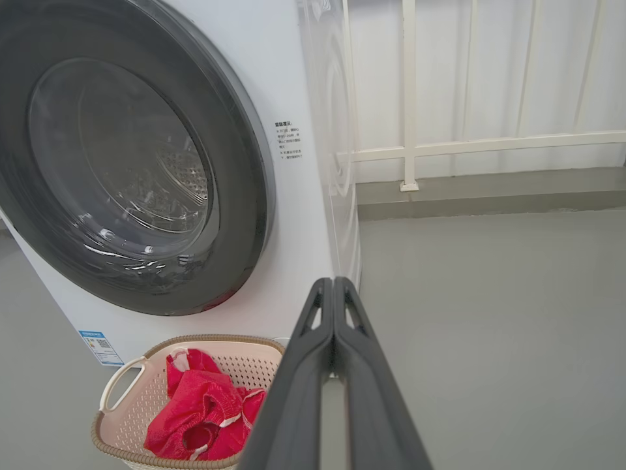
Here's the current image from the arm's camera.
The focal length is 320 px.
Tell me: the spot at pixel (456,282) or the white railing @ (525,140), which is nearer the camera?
The spot at pixel (456,282).
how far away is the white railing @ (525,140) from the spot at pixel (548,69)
10.0 in.
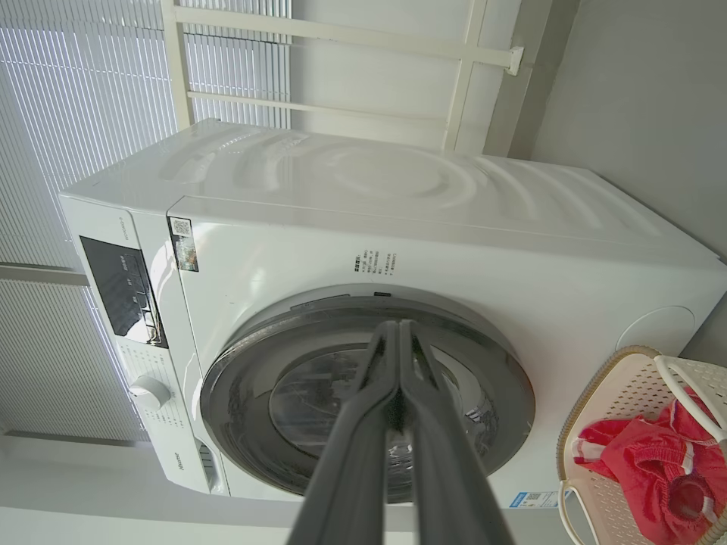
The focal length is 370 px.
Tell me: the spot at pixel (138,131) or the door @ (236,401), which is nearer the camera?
The door @ (236,401).
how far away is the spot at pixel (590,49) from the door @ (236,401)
43.8 in.
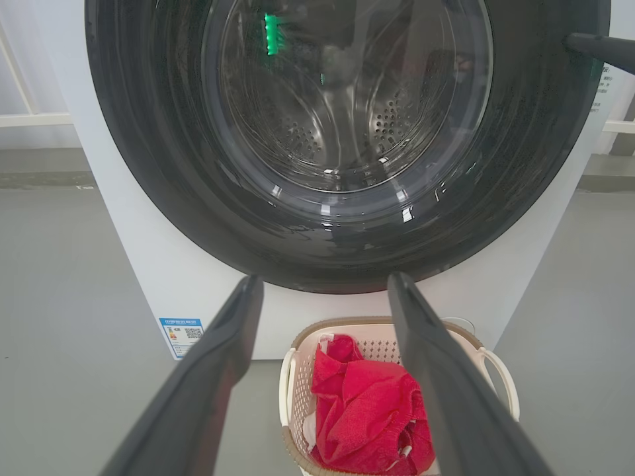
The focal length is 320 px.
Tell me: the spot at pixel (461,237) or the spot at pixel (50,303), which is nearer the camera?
The spot at pixel (461,237).
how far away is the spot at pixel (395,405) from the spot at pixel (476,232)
10.3 in.
